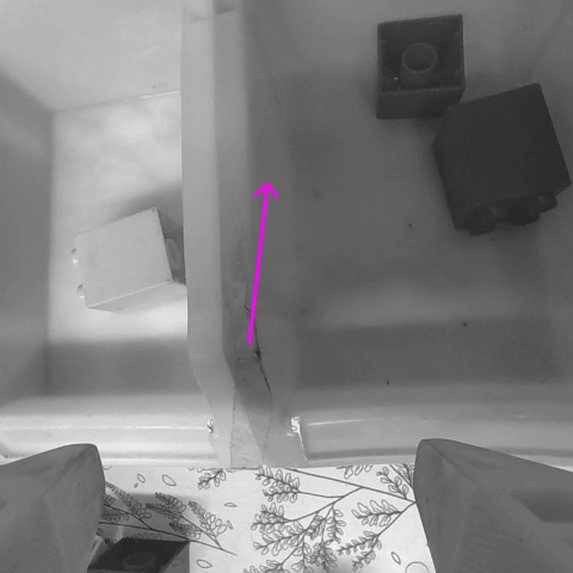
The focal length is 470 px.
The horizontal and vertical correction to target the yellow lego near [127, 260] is 5.0 centimetres to the left and 0.3 centimetres up.
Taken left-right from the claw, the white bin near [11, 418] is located 9.2 centimetres to the left.
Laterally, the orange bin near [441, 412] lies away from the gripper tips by 5.7 centimetres to the right.
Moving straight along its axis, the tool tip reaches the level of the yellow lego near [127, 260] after 10.2 centimetres.
